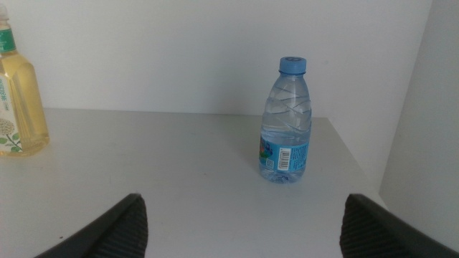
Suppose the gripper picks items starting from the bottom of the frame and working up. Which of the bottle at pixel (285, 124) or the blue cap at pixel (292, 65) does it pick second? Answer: the blue cap
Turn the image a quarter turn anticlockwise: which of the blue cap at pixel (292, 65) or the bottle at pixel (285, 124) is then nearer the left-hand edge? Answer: the blue cap
